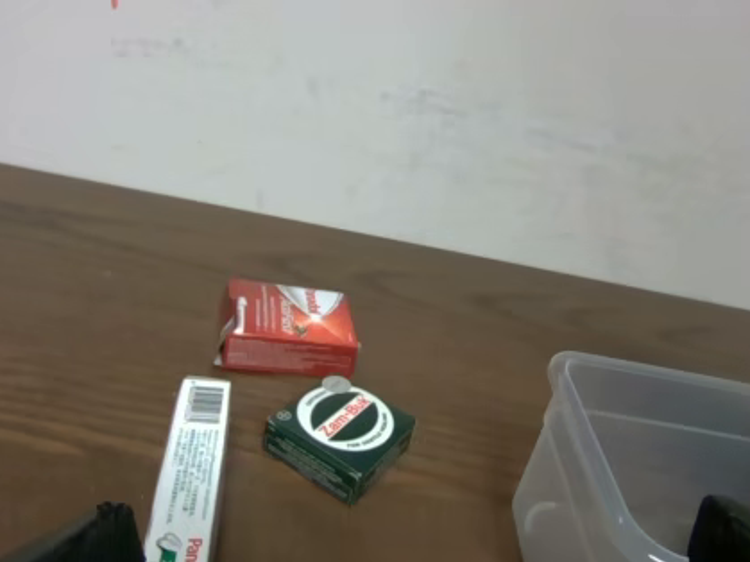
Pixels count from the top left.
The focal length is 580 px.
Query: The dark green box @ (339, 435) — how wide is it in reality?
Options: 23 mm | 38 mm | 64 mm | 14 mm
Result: 64 mm
